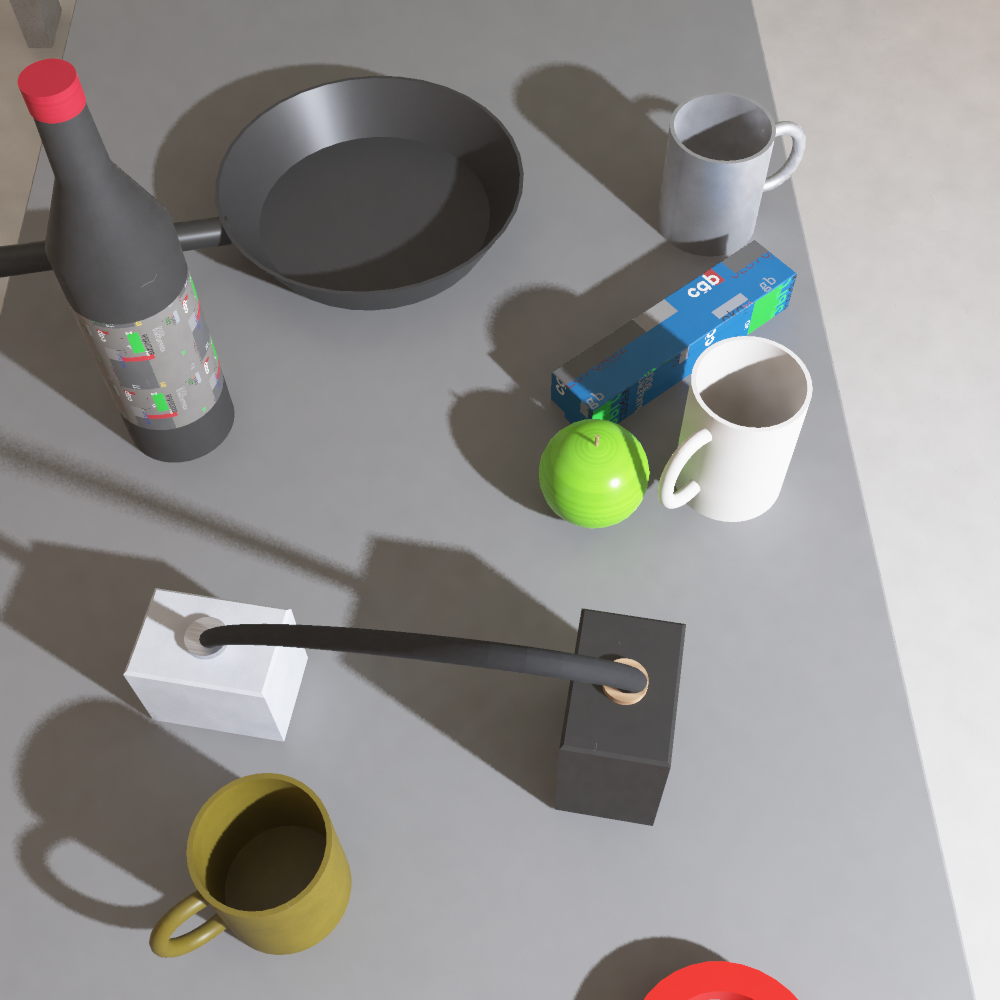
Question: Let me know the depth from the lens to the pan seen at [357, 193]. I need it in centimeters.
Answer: 100.4 cm.

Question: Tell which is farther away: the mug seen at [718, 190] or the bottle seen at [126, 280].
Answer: The mug.

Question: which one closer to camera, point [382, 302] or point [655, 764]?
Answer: Point [655, 764].

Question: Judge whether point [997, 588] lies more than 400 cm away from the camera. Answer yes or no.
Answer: No.

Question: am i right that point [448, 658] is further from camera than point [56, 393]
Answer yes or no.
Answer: No.

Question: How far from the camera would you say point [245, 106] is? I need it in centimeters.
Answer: 106.8 cm.

